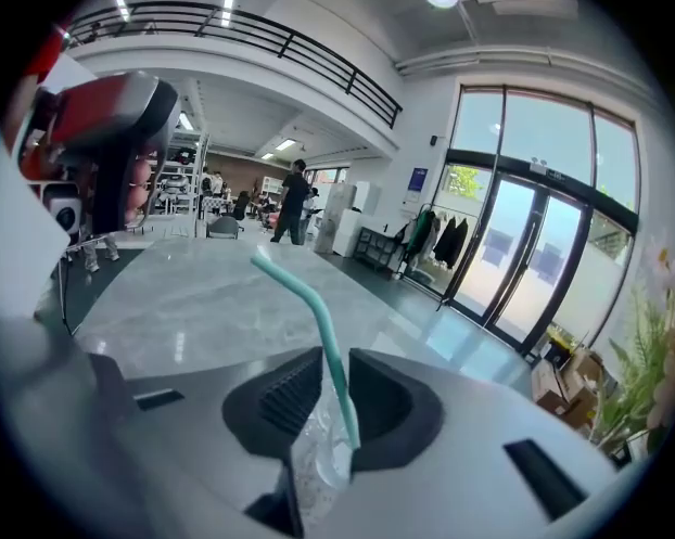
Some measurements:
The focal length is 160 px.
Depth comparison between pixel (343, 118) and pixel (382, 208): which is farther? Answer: Pixel (382, 208)
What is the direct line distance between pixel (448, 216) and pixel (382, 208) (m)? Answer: About 1.34 metres
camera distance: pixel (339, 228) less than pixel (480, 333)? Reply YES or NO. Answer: NO
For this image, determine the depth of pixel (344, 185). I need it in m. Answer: About 3.53 metres
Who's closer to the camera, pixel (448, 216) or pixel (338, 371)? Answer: Pixel (338, 371)
